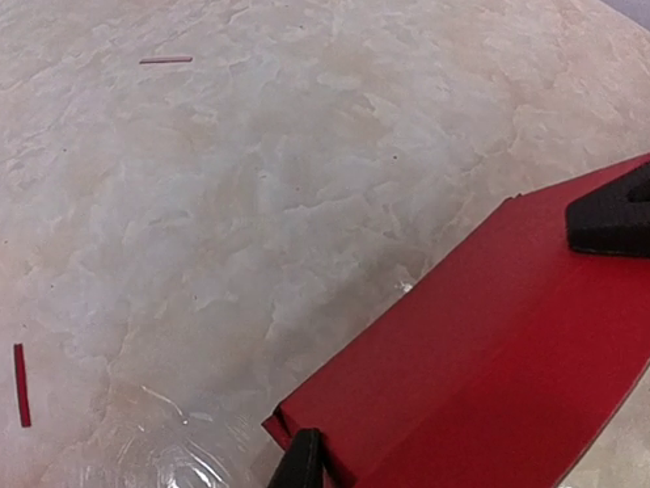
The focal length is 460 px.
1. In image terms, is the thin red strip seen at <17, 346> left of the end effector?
yes
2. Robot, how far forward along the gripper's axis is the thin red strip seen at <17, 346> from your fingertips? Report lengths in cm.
approximately 5.4 centimetres
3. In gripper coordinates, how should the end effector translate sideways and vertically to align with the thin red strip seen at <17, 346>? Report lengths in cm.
14.0 centimetres left, 3.1 centimetres down
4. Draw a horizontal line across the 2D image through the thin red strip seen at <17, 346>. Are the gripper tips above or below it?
below
